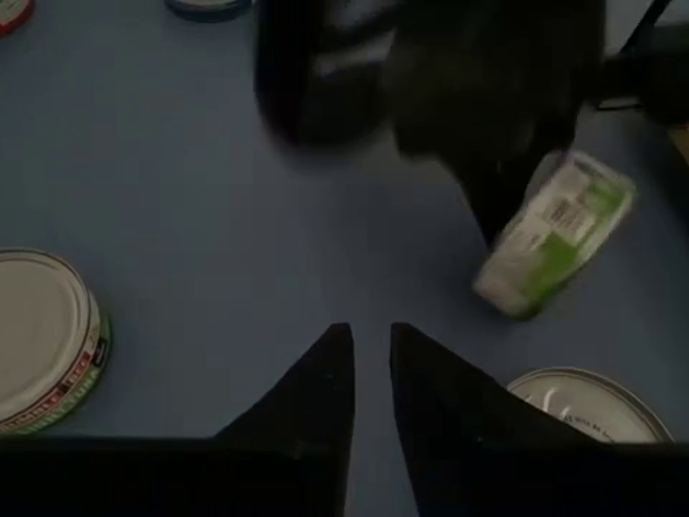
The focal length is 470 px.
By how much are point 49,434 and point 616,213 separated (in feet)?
0.871

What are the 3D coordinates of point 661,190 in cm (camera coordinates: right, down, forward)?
(20.7, -4.5, 31.2)

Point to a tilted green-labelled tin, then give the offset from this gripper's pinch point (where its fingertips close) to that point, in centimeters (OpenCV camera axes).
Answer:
(556,230), offset (7.9, -3.0, 8.3)

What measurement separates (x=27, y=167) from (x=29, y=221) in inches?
1.73

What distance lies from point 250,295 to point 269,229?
4.4 cm

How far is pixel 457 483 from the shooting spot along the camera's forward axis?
2.55 inches

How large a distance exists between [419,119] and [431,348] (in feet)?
0.325

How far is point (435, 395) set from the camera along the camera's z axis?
72mm

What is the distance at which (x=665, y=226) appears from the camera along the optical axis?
0.297 m

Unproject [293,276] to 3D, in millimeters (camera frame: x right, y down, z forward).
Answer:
(-29, 10, 259)

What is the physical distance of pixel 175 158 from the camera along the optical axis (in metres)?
0.296

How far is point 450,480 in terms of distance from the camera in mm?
68

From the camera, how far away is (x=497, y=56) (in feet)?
0.459

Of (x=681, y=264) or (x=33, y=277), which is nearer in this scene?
(x=33, y=277)

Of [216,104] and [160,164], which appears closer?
[160,164]

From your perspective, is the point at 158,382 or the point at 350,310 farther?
the point at 350,310

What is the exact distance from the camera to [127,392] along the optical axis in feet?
0.719

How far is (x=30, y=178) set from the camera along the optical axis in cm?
27.9
